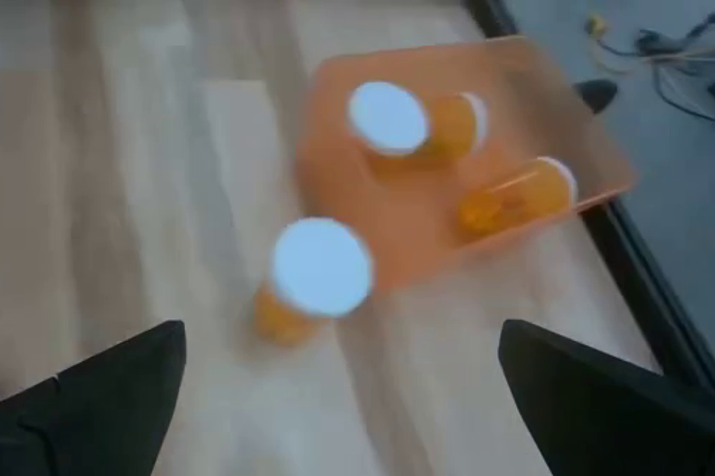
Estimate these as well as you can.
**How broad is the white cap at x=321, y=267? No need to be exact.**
44 mm

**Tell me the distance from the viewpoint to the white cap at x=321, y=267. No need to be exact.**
195 mm

